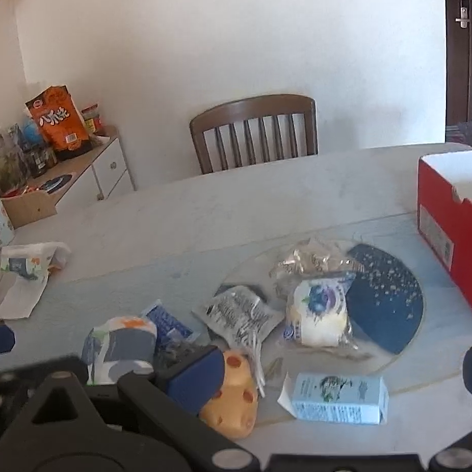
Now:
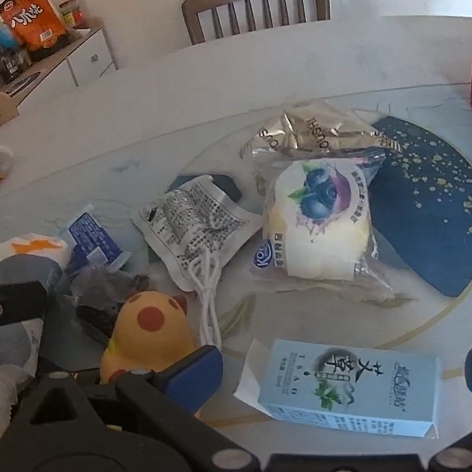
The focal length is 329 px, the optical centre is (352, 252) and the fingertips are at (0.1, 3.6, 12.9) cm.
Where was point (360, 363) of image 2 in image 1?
[342, 381]
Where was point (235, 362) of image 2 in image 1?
[273, 392]
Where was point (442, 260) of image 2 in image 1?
[390, 334]
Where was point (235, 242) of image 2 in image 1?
[268, 328]
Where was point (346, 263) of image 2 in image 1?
[334, 336]
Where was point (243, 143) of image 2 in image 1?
[269, 267]
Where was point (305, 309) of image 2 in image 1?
[311, 362]
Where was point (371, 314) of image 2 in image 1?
[348, 364]
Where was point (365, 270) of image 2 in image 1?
[344, 340]
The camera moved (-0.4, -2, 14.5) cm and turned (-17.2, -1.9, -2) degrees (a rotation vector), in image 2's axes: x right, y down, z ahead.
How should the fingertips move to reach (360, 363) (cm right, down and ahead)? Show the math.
Same point in image 1: (342, 381)
Lens distortion: too large to triangulate
Depth ~ 12.9 cm
Right of the camera = (x - centre x) * depth / focal length = (360 - 352) * 12.9 / 329 = 0.3 cm
Down from the camera = (y - centre y) * depth / focal length = (363 - 252) * 12.9 / 329 = 4.4 cm
Offset = (right, down, depth) - fingertips = (0.3, 4.4, 12.9) - (0.1, 3.6, 12.9) = (0.2, 0.8, 0.0) cm
Would the fingertips close on that exact spot? yes
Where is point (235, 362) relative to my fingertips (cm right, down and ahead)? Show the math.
Same point in image 1: (273, 392)
Lens distortion: too large to triangulate
Depth ~ 16.1 cm
Right of the camera ~ -6.3 cm
Down from the camera ~ 5.8 cm
Offset = (right, down, depth) - fingertips = (-6.3, 5.8, 16.1) - (0.1, 3.6, 12.9) = (-6.4, 2.2, 3.2) cm
Would the fingertips close on that exact spot? no
